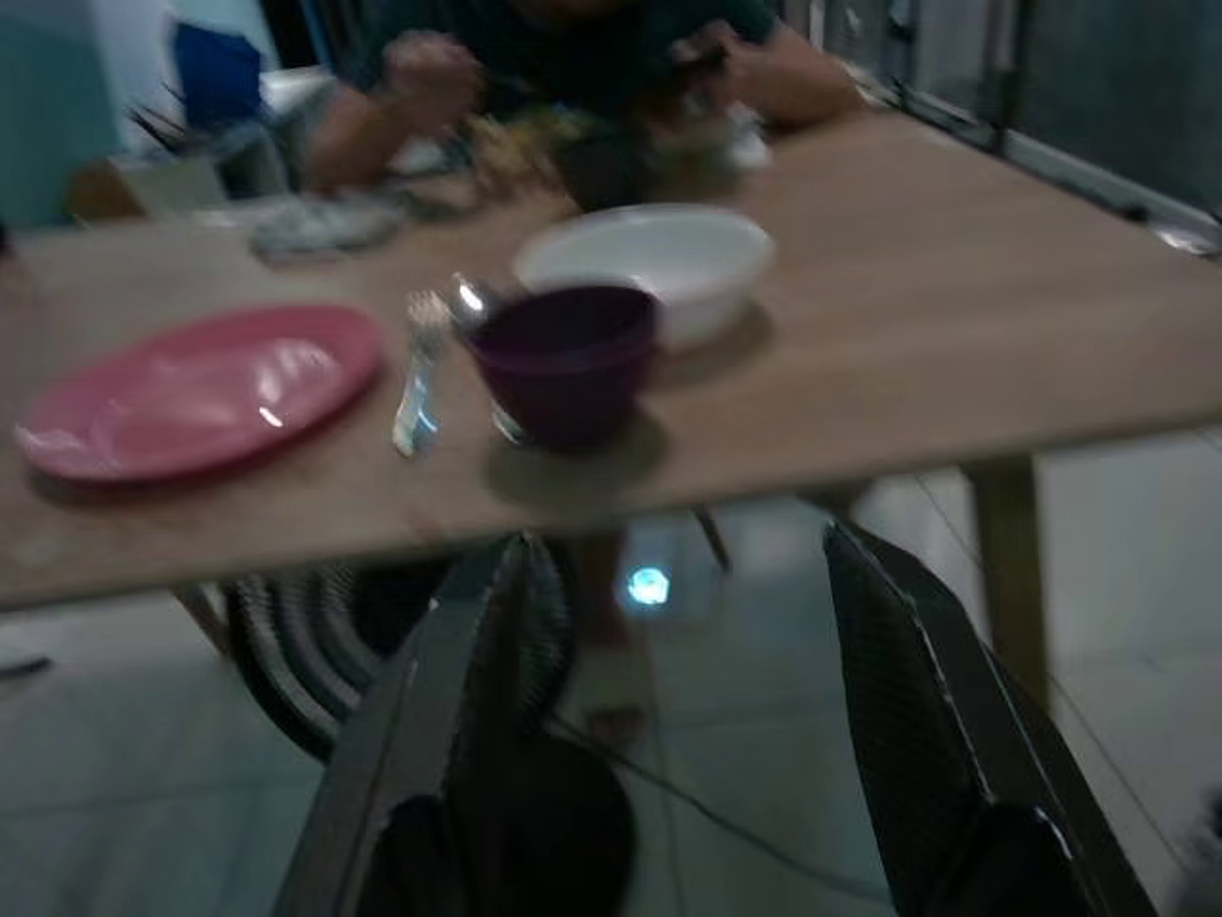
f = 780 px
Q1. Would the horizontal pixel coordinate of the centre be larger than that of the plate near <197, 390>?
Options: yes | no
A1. yes

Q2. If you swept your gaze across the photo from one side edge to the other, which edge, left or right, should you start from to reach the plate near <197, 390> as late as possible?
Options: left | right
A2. right

